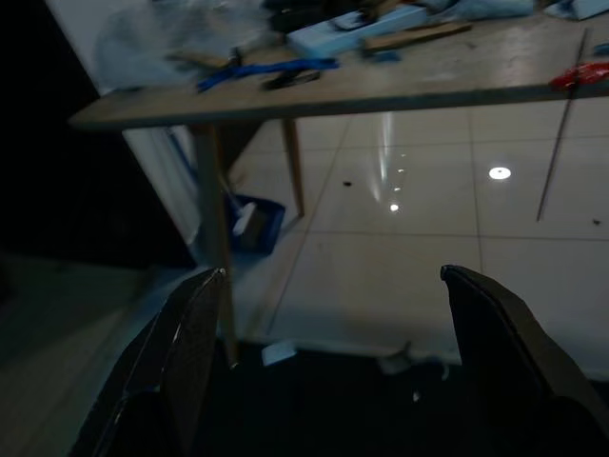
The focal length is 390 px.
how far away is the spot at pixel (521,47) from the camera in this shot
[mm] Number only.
453

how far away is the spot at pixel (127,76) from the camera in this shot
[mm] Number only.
612

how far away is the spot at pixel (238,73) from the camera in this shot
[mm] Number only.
581

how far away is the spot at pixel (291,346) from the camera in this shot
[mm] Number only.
1070

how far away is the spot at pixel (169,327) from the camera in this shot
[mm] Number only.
80

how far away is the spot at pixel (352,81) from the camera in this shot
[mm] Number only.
478

